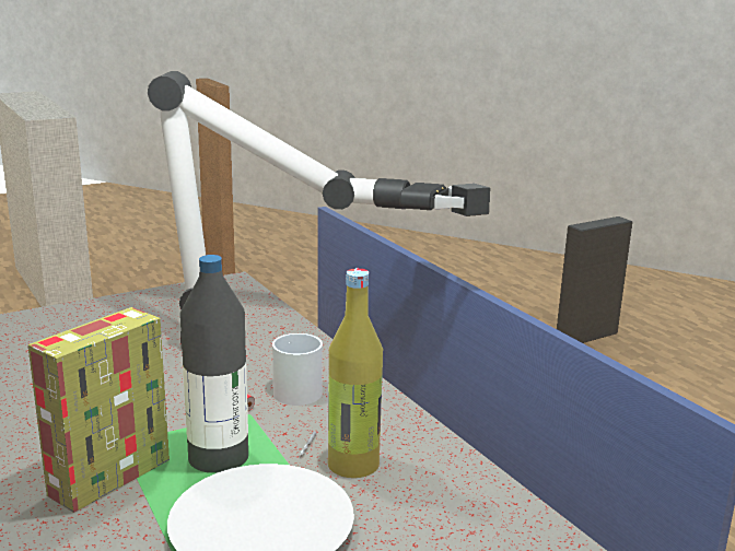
Find the depth of the mug at [298, 370].
=> Approx. 1.43 m
Find the depth of the bottle at [214, 372].
=> Approx. 1.21 m
Find the depth of the spot at [85, 424].
=> Approx. 1.15 m
Find the depth of the plate at [261, 512].
=> Approx. 1.17 m
Find the depth of the spot at [281, 395].
=> Approx. 1.45 m
